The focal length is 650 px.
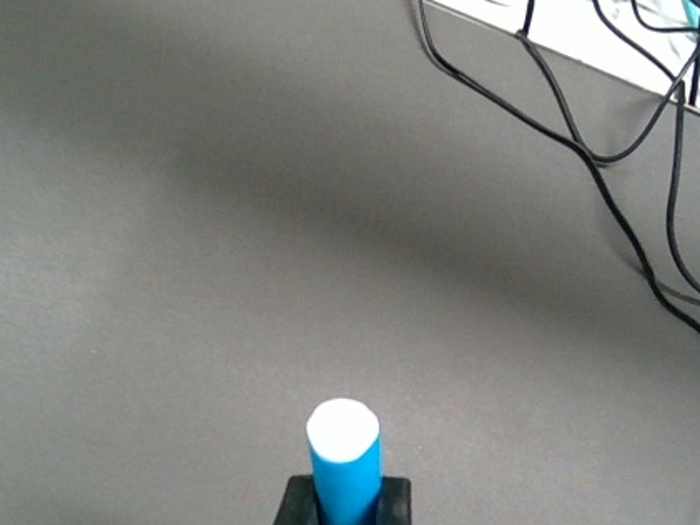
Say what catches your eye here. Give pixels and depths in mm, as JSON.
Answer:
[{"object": "blue marker", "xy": [345, 471], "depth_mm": 130}]

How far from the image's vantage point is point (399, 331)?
369 mm

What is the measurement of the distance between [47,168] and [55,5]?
11.0 cm

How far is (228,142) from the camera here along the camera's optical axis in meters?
0.392

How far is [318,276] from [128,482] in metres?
0.147

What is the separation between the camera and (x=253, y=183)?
1.265 feet

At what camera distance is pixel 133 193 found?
0.371m

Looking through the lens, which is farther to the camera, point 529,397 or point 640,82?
point 640,82

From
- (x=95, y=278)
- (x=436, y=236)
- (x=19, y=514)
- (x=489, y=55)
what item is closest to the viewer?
(x=19, y=514)

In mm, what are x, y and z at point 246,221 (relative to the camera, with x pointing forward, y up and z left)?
(376, 23, 59)

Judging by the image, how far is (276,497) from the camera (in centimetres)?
32.8

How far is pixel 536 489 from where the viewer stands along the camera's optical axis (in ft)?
1.153

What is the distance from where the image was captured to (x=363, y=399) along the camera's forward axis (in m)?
0.353

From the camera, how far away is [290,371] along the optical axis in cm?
35.1

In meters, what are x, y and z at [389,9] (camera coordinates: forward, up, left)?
(0.447, 0.173, -0.028)

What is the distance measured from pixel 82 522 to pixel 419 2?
384 millimetres

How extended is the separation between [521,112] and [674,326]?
0.173 m

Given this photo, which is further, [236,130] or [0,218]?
[236,130]
